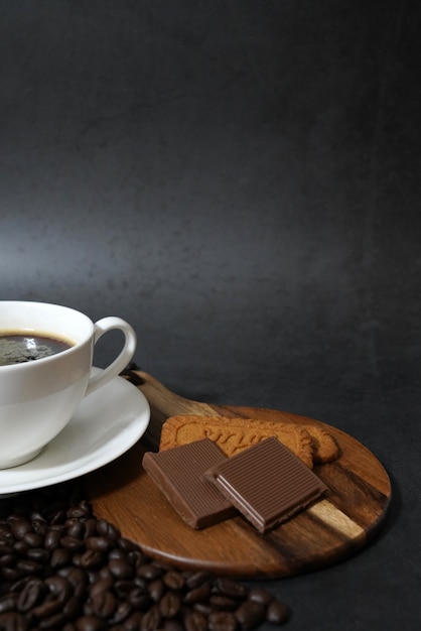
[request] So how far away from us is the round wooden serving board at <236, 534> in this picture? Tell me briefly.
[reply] 17.5 inches, roughly.
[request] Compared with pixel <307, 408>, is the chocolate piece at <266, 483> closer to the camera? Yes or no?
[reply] yes
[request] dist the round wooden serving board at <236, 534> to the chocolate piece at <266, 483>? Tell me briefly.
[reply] ~1.1 inches
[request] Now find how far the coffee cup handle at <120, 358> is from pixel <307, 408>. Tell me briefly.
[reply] It's about 5.2 inches.
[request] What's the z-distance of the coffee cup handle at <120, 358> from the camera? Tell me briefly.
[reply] Roughly 20.4 inches from the viewpoint.
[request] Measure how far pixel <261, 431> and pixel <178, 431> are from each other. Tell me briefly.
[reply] approx 1.5 inches
